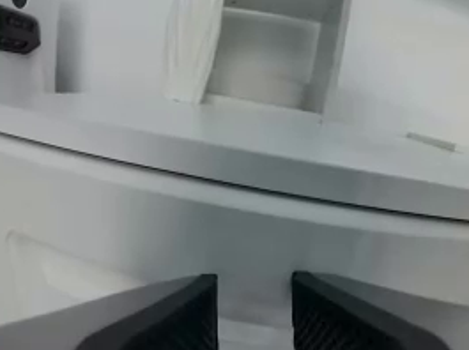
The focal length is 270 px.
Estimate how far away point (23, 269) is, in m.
0.116
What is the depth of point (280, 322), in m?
0.113
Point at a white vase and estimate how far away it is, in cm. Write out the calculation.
Position in the image: (197, 9)
Edges: (169, 21), (218, 31)
Span in pixels = √((218 − 169)² + (31 − 21)²) = 50 px
Physical span ≈ 6.5 cm
Distance from the camera = focal length × physical span ÷ span in pixels = 270 × 6.5 ÷ 50 = 35.1 cm
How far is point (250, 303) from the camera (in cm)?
11.0
